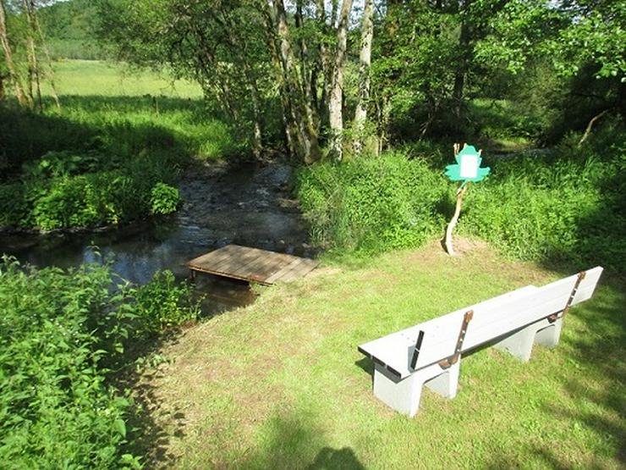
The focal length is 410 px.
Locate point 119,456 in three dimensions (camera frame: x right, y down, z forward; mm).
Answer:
(-1410, 1617, 2973)

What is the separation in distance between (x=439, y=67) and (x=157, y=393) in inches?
440

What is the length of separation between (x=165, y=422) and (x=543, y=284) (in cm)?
539

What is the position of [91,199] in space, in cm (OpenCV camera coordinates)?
(-562, -90, 1034)

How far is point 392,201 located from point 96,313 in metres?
5.99

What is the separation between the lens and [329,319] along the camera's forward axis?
17.1 ft

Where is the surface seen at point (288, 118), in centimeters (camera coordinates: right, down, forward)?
(-90, -422, 1473)

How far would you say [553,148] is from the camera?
577 inches

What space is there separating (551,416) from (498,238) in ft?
13.7

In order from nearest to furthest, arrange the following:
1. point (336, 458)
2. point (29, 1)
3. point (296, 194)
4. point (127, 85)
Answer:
point (336, 458) → point (296, 194) → point (29, 1) → point (127, 85)

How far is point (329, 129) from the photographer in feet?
40.2

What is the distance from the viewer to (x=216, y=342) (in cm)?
482

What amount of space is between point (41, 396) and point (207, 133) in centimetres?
1611

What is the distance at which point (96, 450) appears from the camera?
2387 millimetres

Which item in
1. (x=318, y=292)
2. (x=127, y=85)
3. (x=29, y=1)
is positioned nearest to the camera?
(x=318, y=292)

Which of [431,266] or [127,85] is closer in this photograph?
[431,266]

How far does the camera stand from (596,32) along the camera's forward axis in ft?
20.8

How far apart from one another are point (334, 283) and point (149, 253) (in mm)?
4784

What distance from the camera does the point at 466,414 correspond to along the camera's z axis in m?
3.59

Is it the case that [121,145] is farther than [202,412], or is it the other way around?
[121,145]

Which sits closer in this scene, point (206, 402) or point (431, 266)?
point (206, 402)

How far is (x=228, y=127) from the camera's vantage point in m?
18.1

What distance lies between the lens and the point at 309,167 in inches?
500
